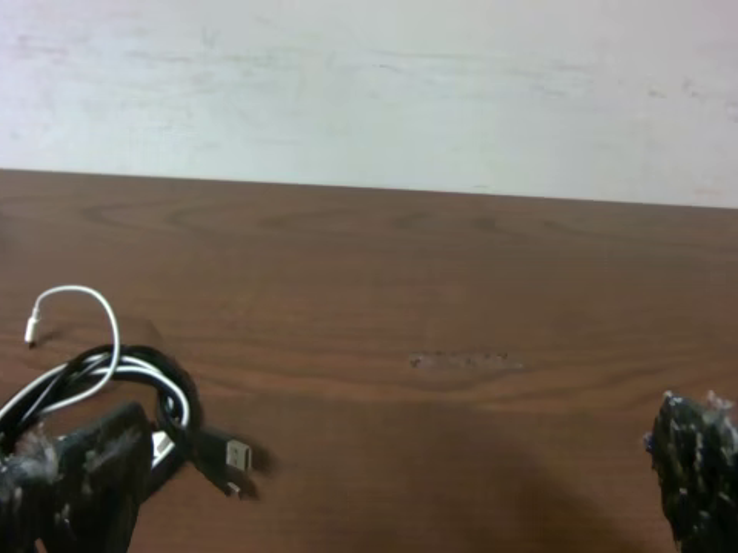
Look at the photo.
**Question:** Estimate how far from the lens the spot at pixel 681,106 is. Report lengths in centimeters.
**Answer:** 53.3 cm.

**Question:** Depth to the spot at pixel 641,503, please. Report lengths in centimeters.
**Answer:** 25.9 cm.

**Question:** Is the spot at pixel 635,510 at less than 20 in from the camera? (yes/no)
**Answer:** Yes.

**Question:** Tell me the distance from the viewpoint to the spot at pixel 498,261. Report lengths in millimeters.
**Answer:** 465 mm.

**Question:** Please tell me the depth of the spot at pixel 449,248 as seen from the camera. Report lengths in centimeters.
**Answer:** 48.6 cm.

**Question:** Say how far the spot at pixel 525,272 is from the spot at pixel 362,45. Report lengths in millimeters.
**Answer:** 292 mm.

